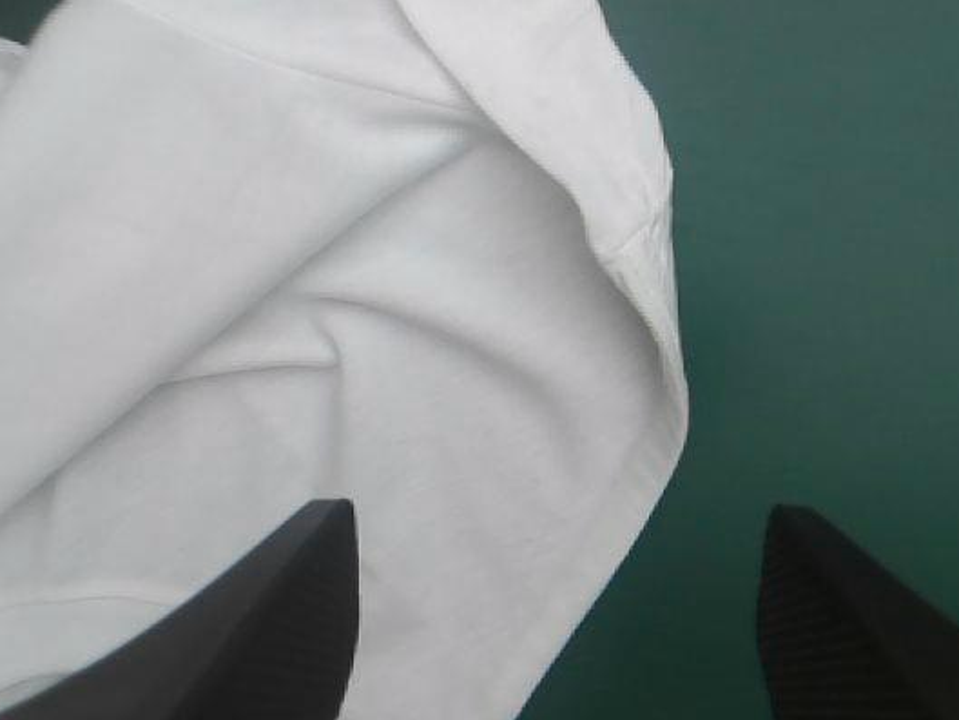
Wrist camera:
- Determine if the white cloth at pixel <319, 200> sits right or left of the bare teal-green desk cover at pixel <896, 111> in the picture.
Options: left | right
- left
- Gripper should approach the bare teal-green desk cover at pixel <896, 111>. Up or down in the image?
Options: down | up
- up
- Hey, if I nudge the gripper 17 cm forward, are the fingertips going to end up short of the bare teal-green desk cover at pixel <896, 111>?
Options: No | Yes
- No
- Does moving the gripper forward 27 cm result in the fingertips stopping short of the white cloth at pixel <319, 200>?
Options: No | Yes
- No
